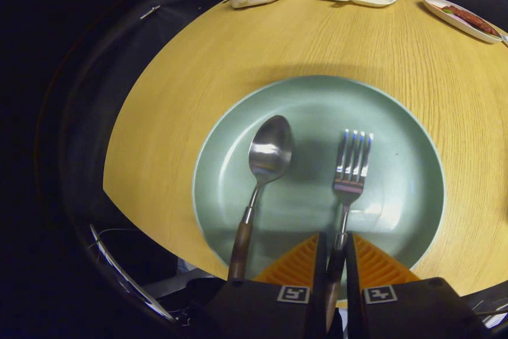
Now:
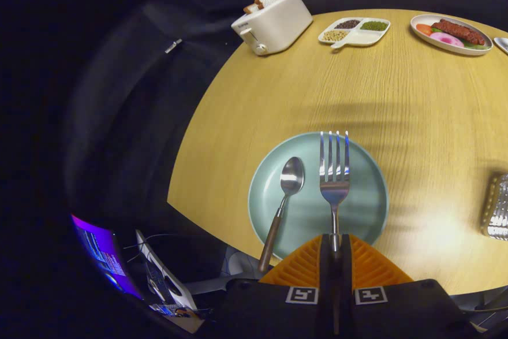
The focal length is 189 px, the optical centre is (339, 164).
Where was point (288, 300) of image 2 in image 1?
on the gripper
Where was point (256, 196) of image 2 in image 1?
[207, 179]
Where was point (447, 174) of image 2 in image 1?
[482, 154]
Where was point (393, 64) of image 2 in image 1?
[408, 27]
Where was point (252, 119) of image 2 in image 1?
[212, 68]
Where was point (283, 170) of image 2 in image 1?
[256, 139]
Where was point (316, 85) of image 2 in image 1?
[310, 30]
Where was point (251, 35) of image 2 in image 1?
out of view
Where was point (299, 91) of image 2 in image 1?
[286, 36]
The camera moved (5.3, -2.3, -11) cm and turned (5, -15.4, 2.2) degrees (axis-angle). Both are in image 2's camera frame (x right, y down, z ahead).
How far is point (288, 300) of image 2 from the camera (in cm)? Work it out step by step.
Same point in image 1: it moves with the camera, so can't triangulate
Estimated depth: about 5.5 cm
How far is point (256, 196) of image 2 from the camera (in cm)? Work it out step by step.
Same point in image 1: (207, 179)
Lens distortion: too large to triangulate
Estimated depth: about 26.8 cm
